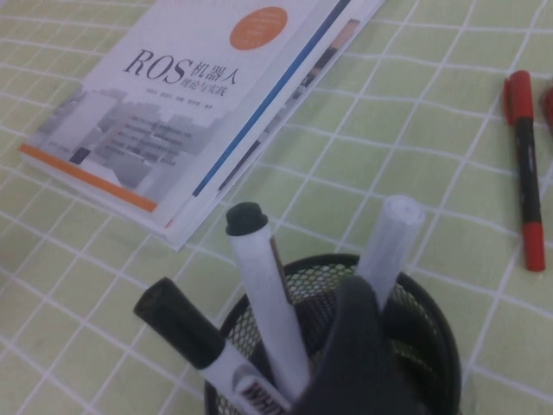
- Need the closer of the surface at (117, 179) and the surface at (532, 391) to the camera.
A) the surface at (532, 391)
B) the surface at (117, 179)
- A) the surface at (532, 391)
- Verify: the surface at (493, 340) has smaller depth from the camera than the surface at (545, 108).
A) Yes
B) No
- A) Yes
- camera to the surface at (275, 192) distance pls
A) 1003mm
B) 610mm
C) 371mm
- C) 371mm
